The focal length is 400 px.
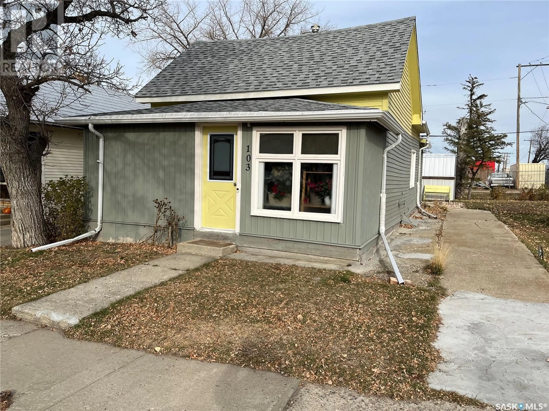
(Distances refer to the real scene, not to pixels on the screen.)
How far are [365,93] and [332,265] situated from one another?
12.3ft

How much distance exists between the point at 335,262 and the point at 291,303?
206cm

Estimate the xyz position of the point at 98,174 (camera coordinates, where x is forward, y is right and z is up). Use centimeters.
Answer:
(835, -367, 65)

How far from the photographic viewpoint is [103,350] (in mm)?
3648

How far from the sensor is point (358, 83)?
7.91m

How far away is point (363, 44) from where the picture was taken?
9.49 meters

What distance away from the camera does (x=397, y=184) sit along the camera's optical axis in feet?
34.5

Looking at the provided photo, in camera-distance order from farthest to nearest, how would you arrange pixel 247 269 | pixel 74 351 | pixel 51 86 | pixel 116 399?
pixel 51 86 → pixel 247 269 → pixel 74 351 → pixel 116 399

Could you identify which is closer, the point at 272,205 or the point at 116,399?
the point at 116,399

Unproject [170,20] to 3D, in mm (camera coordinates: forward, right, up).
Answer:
(23719, -6125, 10920)

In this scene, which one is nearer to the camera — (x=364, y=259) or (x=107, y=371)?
(x=107, y=371)

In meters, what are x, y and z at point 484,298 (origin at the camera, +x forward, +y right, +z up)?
(5.20, 2.72, -1.21)

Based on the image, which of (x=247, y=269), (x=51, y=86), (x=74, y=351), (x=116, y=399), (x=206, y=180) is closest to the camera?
(x=116, y=399)

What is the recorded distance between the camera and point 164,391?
296 cm

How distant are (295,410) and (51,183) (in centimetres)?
711

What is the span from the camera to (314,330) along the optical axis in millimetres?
4059

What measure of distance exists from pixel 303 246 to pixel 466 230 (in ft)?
19.7

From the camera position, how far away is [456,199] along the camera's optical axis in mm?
23672

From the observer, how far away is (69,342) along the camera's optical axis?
12.6 feet

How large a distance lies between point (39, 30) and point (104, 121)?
6.19ft

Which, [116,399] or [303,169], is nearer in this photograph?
[116,399]

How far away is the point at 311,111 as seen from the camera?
6.40m

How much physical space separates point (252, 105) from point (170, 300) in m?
4.22
